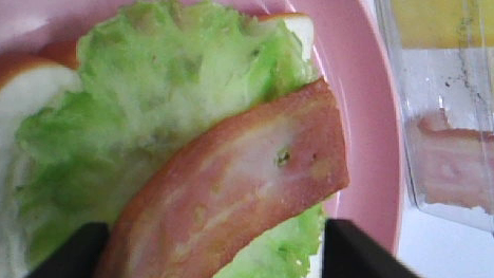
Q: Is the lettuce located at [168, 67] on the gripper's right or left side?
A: Left
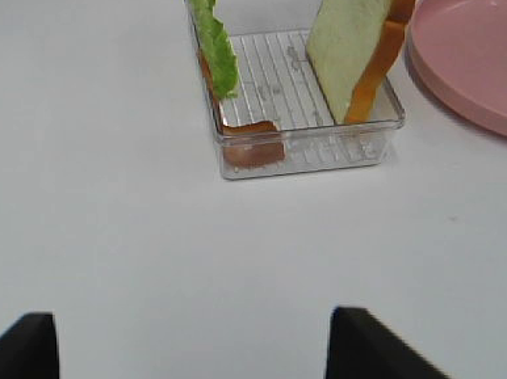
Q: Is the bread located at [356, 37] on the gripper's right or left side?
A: Right
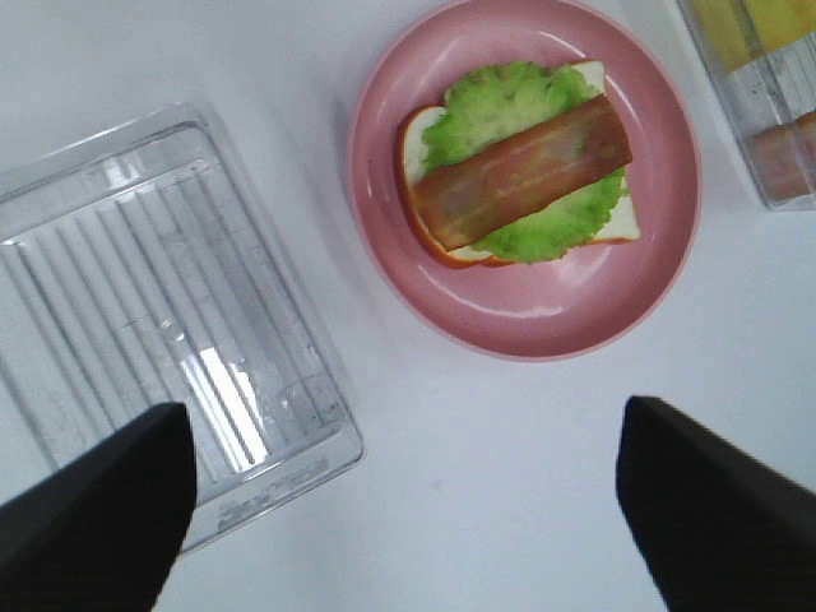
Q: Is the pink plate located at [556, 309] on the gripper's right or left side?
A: Right
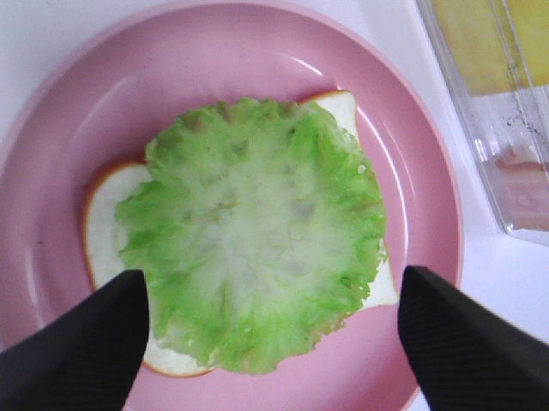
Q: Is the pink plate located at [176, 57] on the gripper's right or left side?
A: Left
